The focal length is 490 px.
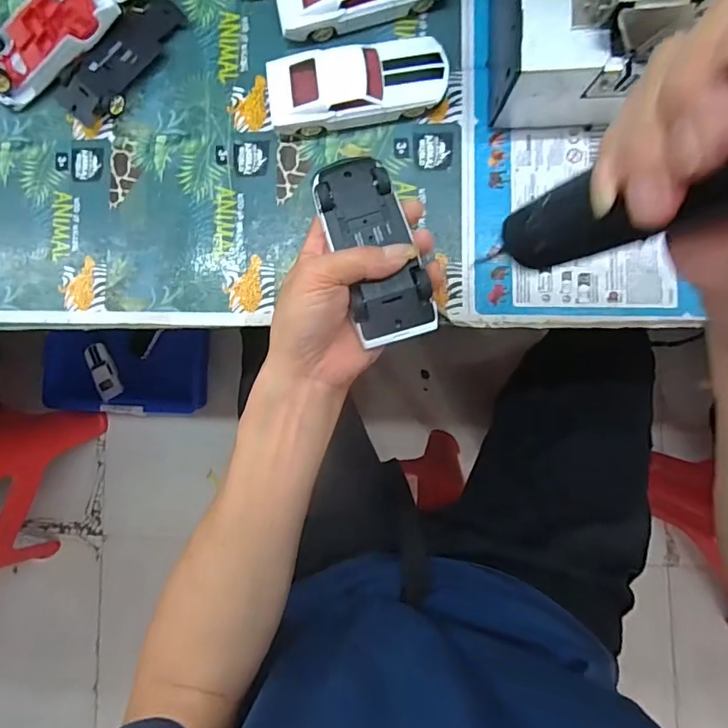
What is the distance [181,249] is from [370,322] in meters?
0.17

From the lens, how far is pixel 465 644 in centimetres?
42.5

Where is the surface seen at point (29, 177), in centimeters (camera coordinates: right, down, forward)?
(-28.3, -15.8, 37.1)

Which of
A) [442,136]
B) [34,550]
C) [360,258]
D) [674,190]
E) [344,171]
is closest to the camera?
[674,190]

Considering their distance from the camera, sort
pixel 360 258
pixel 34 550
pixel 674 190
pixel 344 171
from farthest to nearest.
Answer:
pixel 34 550 > pixel 344 171 > pixel 360 258 > pixel 674 190

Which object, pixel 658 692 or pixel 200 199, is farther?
pixel 658 692

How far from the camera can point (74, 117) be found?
0.36 metres

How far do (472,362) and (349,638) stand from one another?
744mm

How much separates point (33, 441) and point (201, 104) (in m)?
0.90

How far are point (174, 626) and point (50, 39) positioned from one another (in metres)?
0.45

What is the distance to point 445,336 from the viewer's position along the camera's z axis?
42.56 inches

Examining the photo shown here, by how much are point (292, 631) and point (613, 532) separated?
1.094ft

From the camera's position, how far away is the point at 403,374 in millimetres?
1122

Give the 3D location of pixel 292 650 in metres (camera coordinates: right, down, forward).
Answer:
(-0.057, 0.210, 0.385)

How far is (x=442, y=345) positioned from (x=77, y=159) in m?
0.83

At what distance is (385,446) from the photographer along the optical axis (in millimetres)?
1002

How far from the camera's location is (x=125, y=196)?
0.37 meters

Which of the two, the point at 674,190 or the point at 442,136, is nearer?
the point at 674,190

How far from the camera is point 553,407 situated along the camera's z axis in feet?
1.89

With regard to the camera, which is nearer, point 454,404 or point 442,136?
point 442,136

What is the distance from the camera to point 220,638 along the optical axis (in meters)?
0.33

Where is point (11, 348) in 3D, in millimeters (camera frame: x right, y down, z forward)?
(-732, -34, 935)

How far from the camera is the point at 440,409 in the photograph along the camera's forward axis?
1.12m
